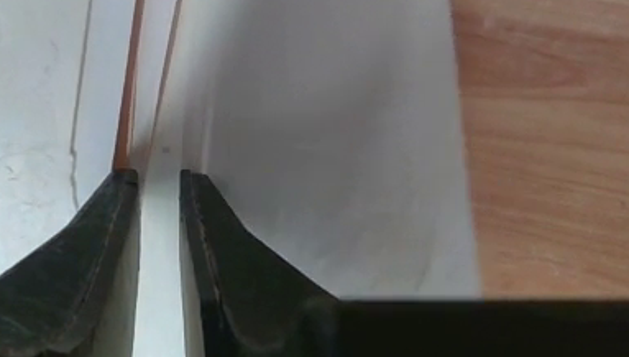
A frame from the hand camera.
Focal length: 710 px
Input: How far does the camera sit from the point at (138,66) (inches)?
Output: 5.2 in
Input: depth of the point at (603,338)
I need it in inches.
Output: 1.5 in
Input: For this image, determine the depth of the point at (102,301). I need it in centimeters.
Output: 8.0 cm
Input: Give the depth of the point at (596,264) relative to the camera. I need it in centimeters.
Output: 15.2 cm
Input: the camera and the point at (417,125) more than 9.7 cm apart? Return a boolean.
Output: true
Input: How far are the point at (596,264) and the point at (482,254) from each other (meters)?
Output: 0.021 m
